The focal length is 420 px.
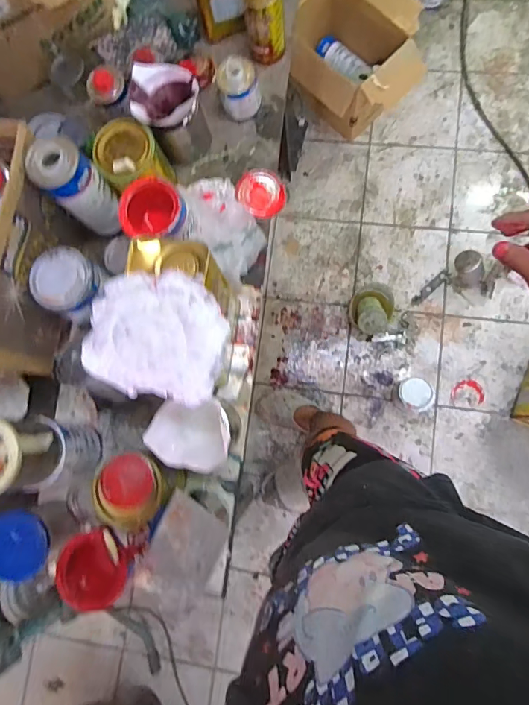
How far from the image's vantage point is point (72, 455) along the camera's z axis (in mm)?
670

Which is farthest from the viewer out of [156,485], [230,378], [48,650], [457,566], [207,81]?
[48,650]

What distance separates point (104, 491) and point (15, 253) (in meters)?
0.39

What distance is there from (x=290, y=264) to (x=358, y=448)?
34.45 inches

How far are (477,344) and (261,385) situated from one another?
2.452 ft

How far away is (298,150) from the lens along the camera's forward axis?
161.6 cm

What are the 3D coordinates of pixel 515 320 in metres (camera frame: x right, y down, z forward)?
(0.847, -0.109, 1.430)

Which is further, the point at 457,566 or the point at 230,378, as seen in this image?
the point at 230,378

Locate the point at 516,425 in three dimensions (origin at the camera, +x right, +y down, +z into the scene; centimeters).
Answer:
(81.4, 23.7, 137.1)

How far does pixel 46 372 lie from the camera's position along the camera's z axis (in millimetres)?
795

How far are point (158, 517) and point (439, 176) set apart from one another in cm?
149.6

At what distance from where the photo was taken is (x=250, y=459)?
144.5cm

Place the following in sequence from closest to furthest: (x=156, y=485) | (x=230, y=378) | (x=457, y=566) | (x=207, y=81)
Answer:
1. (x=457, y=566)
2. (x=156, y=485)
3. (x=230, y=378)
4. (x=207, y=81)

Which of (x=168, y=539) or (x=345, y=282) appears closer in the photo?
(x=168, y=539)

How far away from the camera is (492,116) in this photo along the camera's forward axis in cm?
155.2

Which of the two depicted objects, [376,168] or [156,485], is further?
[376,168]

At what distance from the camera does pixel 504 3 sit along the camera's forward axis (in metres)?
1.63

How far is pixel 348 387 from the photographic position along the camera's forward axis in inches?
57.58

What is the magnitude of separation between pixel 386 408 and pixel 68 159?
1170 mm

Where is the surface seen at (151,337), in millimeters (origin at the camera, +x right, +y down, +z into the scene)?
(-132, -17, 497)

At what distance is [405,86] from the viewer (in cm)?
139.7

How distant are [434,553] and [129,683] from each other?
1.51 m

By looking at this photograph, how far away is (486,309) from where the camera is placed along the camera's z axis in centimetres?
144.8
